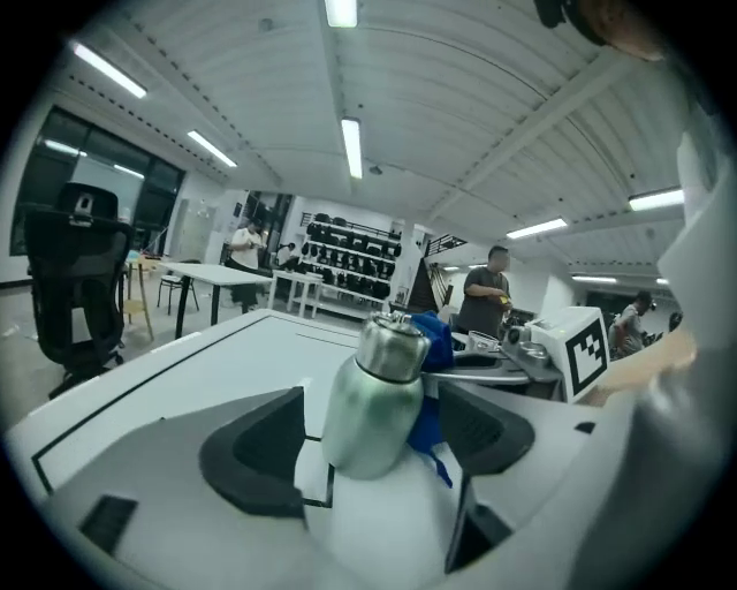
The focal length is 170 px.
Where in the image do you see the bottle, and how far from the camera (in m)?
x=374, y=392, 0.10 m
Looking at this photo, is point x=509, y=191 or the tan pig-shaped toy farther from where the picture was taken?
No tan pig-shaped toy visible
